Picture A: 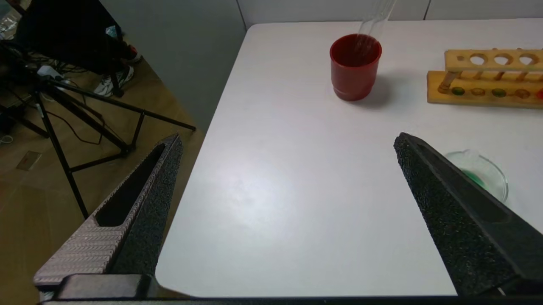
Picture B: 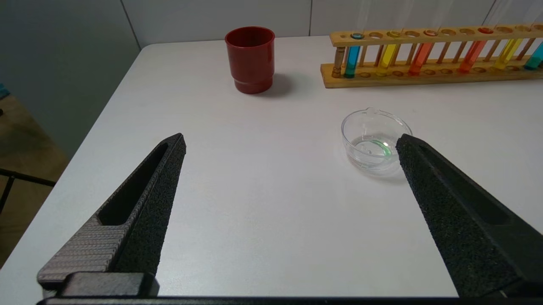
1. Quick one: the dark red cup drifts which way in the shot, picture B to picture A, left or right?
Right
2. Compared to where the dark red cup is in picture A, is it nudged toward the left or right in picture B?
Left
